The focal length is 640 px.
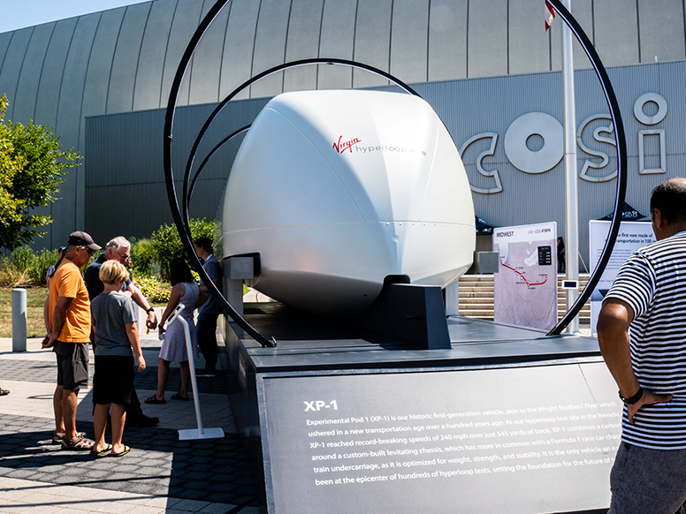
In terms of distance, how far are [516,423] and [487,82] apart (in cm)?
2203

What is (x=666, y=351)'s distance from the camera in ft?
7.60

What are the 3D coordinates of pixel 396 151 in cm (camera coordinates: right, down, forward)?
(43, -86, 526)

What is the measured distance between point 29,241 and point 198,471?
2454cm

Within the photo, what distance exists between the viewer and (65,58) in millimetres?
30728

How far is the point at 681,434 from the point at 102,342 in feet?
13.9

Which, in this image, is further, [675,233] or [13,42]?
[13,42]

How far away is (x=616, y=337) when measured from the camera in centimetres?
223

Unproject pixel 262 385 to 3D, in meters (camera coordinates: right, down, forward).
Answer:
(-0.45, 0.71, 3.53)

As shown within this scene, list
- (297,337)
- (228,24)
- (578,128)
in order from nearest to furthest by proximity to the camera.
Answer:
(297,337) < (578,128) < (228,24)

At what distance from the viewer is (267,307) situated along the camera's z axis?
345 inches

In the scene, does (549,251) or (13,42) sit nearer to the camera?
(549,251)

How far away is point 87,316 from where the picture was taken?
544 cm

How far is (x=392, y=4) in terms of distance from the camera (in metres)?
26.1

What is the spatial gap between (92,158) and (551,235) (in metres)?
25.0

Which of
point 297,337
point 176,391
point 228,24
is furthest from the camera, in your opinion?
point 228,24

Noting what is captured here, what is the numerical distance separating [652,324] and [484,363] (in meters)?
1.67

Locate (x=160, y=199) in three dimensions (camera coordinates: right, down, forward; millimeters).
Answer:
(-7922, -2508, 27398)

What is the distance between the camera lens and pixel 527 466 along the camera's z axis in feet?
11.0

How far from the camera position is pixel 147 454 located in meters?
5.14

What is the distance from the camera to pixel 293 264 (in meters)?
5.34

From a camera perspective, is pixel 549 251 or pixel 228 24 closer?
pixel 549 251

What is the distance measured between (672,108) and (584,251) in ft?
18.4
